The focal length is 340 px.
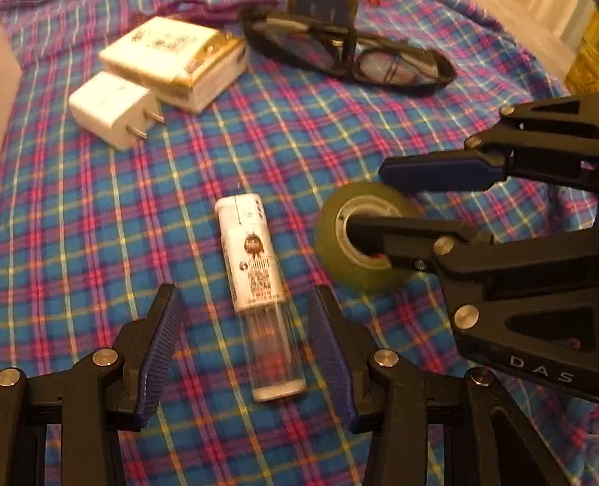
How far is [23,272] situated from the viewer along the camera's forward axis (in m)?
0.113

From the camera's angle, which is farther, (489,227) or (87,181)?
(489,227)

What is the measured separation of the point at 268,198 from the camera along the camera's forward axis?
147 mm

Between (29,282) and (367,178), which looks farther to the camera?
(367,178)

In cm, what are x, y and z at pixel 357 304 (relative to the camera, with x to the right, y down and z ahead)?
(2.4, 2.5, 13.3)

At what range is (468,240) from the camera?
0.341ft

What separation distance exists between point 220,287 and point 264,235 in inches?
1.06

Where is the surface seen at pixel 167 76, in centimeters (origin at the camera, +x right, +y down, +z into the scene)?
(-6.4, -8.3, 14.4)

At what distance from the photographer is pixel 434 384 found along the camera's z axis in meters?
0.078

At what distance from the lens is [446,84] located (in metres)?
0.187

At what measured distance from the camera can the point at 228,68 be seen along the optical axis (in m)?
0.163

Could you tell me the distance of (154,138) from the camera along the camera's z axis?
15.3 centimetres

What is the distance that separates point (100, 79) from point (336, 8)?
0.154 metres

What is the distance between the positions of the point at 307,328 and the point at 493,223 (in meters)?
0.114

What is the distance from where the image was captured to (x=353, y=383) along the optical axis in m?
0.077

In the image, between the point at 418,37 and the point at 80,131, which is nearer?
the point at 80,131

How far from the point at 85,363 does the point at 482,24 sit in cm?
38.5

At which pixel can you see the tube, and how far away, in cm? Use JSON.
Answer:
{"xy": [260, 298], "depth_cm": 11.9}
